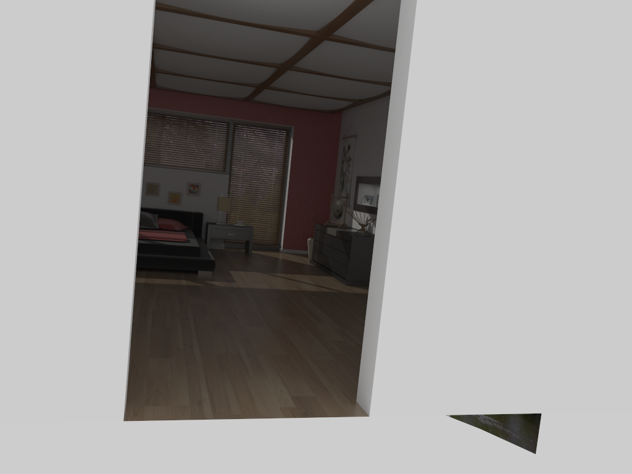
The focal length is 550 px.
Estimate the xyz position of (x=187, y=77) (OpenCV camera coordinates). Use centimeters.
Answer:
(-164, -204, 699)

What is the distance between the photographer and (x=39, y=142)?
227cm

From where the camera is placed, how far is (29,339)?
7.68ft

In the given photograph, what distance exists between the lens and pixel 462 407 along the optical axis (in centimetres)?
296

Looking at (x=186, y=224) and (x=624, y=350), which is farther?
(x=186, y=224)

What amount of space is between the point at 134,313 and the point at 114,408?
1.98 meters

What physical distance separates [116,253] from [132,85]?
2.38ft

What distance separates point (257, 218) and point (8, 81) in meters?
6.99

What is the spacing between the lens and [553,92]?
2.89 meters

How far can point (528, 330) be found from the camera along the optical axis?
119 inches

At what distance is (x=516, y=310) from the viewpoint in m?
2.98

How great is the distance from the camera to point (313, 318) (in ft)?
15.8

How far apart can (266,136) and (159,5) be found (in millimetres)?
5018

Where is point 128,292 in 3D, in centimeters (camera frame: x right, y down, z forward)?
(-83, 25, 243)

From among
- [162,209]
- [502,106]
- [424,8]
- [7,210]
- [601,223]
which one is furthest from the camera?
[162,209]

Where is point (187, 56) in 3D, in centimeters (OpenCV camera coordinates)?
(-134, -189, 572)

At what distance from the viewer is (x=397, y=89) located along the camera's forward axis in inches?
110

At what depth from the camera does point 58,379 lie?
7.85 ft

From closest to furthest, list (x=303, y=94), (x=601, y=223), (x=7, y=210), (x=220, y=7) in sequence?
(x=7, y=210) → (x=601, y=223) → (x=220, y=7) → (x=303, y=94)

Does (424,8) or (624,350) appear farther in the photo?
(624,350)

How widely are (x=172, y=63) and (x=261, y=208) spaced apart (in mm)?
3477

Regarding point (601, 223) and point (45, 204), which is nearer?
point (45, 204)

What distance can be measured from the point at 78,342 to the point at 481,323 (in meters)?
2.00
